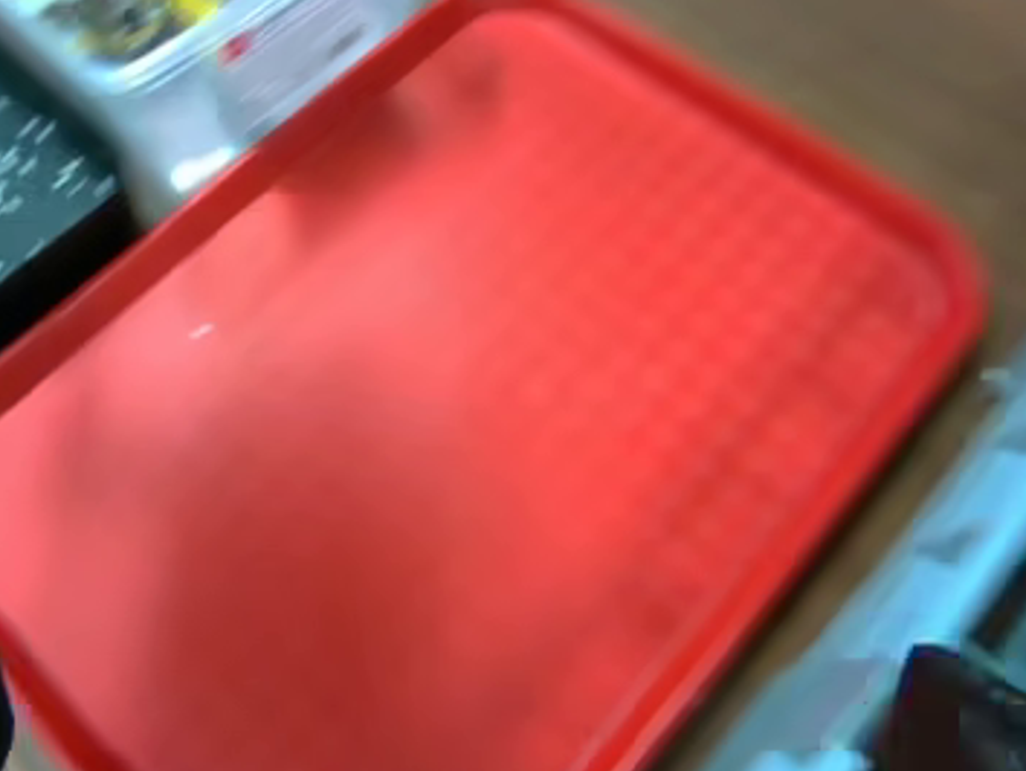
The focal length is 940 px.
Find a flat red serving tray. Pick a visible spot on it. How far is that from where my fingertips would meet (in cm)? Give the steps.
Where the fingertips would meet: pixel (438, 686), depth ≈ 9.5 cm
Flat red serving tray: pixel (479, 404), depth ≈ 40.0 cm
Forward = object depth − fingertip depth = 40.0 − 9.5 = 30.5 cm
Right of the fingertips ≈ 1.7 cm
Down from the fingertips ≈ -0.8 cm
Straight-line distance = √(forward² + right² + down²) = √(30.5² + 1.7² + (-0.8)²) = 30.6 cm
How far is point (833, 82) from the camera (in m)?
0.475
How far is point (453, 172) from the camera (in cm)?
45.5
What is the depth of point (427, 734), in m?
0.342
